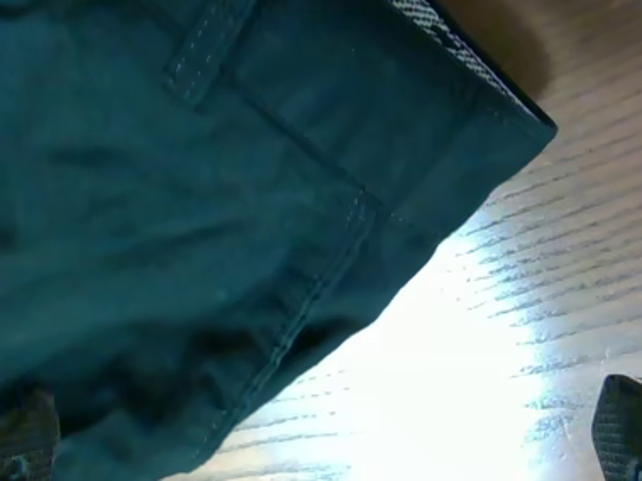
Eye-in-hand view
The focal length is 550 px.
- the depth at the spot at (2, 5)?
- 151 millimetres
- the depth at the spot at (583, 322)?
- 177 millimetres
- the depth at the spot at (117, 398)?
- 191 millimetres
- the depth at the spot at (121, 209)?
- 163 millimetres
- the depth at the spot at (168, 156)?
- 154 millimetres
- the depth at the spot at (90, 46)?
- 147 millimetres
